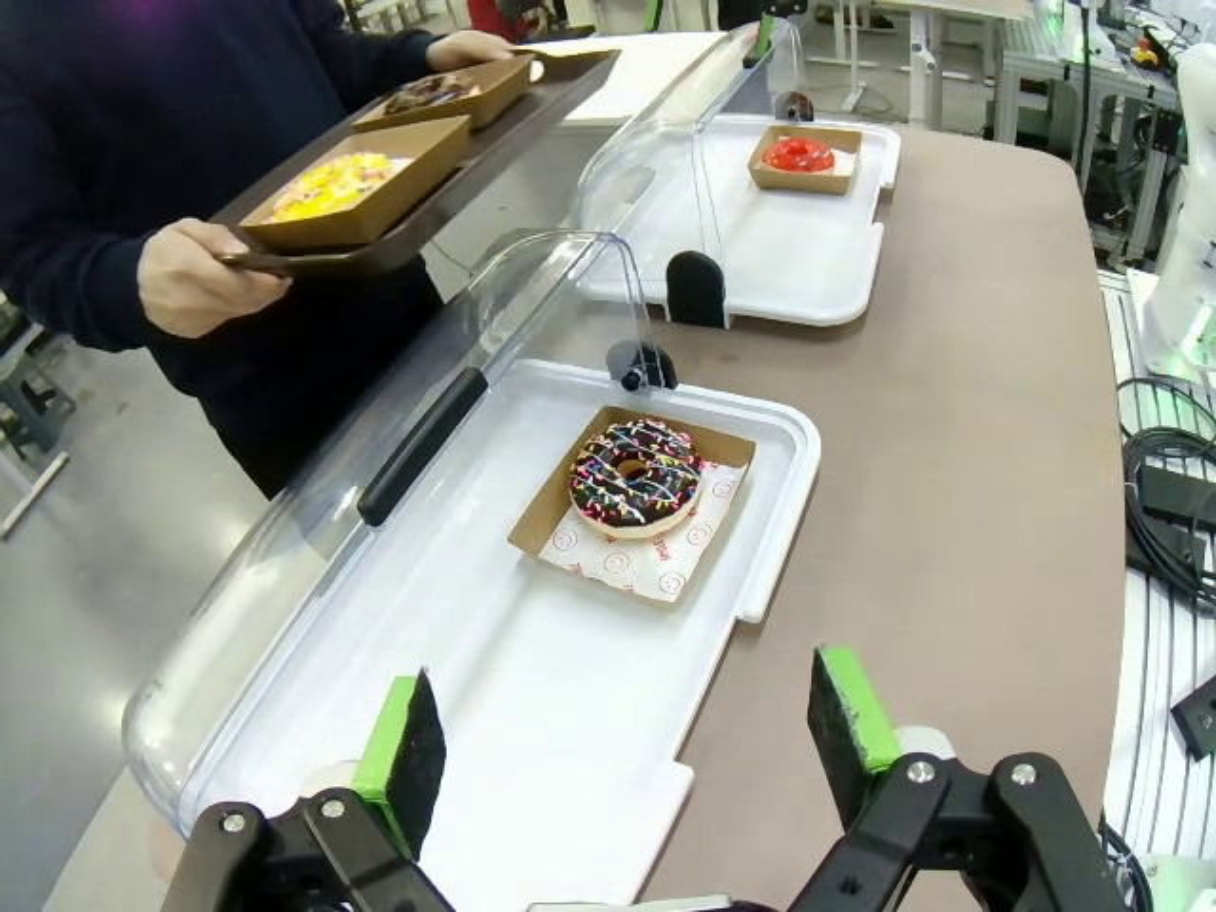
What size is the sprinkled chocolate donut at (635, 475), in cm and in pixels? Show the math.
Physical size ≈ 9.2 cm
Opposite edges: (580, 450), (692, 506)
Size in the image = √((692 - 580)² + (506 - 450)²) = 125 px
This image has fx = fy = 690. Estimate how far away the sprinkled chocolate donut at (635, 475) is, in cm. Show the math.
Depth = focal length × physical size / size in the image = 690 × 9.2 / 125 = 50.8 cm
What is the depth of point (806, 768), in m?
0.36
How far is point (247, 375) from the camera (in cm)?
60.4
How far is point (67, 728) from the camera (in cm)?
145.8
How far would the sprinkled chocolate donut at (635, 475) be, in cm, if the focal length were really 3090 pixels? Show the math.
Depth = focal length × physical size / size in the image = 3090 × 9.2 / 125 = 227.4 cm
